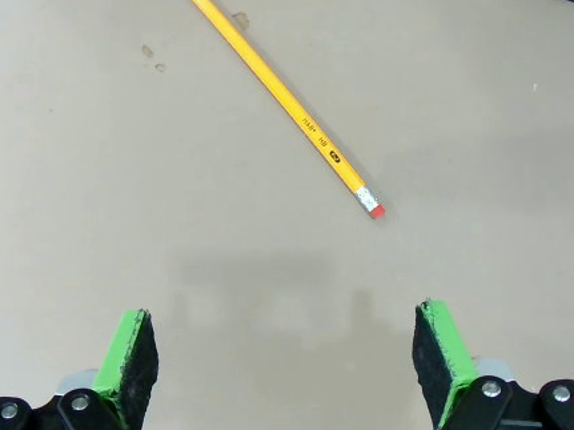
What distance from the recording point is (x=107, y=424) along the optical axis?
0.088 meters

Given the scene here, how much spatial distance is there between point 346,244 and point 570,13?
0.195 metres

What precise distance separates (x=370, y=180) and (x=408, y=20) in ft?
0.307

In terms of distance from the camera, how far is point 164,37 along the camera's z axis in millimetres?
263

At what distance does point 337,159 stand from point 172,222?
0.309 feet

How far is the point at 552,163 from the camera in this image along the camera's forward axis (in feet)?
0.773

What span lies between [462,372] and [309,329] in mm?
141

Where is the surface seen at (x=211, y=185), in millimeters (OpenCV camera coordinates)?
(-40, -15, 254)

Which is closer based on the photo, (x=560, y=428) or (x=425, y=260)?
(x=560, y=428)

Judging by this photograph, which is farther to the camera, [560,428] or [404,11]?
[404,11]

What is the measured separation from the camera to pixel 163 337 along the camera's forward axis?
25.2 cm

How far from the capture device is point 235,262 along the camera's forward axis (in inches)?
9.85

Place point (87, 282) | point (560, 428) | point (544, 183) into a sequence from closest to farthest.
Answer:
point (560, 428) < point (544, 183) < point (87, 282)

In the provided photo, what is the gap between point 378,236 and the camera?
0.799ft

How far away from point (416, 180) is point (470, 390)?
0.157 metres

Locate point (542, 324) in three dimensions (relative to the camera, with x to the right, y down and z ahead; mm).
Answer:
(137, 60, 231)

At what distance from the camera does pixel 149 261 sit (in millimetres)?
255

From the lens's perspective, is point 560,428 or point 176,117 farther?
point 176,117

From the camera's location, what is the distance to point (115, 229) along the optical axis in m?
0.258

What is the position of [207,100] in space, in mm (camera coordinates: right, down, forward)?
(-44, -63, 258)

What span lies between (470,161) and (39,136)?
25.2 centimetres

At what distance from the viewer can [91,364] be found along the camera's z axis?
255 mm

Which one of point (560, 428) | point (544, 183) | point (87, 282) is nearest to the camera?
point (560, 428)
